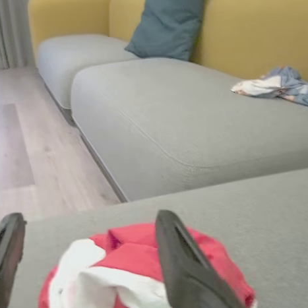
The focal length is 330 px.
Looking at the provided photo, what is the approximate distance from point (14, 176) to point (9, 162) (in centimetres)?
14.2

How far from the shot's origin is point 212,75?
49.92 inches

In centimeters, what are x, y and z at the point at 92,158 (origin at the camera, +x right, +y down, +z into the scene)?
(-27.8, 2.3, 146.1)

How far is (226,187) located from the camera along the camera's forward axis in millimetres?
596

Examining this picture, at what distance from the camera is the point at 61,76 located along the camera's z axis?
5.617 ft

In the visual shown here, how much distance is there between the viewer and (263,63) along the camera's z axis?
126.1 cm

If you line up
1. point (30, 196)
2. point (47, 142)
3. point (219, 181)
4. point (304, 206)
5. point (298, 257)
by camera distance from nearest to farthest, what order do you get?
1. point (298, 257)
2. point (304, 206)
3. point (219, 181)
4. point (30, 196)
5. point (47, 142)

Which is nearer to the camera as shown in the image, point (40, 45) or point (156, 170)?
point (156, 170)

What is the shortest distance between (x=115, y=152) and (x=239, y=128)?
0.378 metres

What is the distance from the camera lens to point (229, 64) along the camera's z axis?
1414mm

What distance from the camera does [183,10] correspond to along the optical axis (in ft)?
5.058

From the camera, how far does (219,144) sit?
2.563 feet

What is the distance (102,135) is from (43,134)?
0.673 meters

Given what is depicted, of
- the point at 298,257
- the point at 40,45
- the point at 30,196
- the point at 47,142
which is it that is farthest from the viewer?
the point at 40,45

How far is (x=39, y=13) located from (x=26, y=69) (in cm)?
68.9

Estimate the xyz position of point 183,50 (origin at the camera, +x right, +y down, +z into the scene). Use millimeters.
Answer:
(122, -456, 1540)

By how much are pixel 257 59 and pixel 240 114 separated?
455 millimetres

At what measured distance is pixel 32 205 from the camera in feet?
3.686

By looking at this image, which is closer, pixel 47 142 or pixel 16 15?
pixel 47 142

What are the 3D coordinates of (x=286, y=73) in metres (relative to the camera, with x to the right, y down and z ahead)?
(0.381, -0.234, 1.072)

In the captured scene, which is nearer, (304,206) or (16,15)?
(304,206)

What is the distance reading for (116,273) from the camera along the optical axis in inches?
9.45

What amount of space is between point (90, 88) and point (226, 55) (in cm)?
56.6
